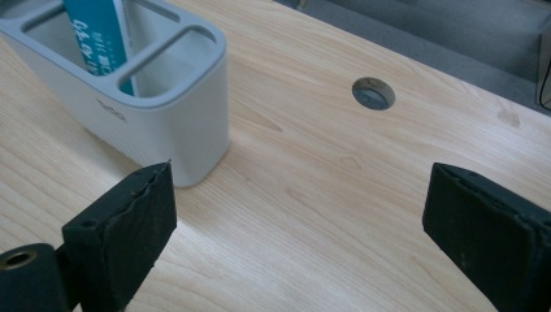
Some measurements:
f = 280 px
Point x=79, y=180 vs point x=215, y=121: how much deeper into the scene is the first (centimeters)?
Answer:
3.5
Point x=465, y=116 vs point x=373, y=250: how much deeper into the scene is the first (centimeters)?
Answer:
8.5
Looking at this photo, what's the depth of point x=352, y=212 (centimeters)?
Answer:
24.4
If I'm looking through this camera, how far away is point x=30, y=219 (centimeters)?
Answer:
22.1
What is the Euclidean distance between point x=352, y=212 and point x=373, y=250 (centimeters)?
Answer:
3.4
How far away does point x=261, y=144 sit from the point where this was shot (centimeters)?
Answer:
27.1
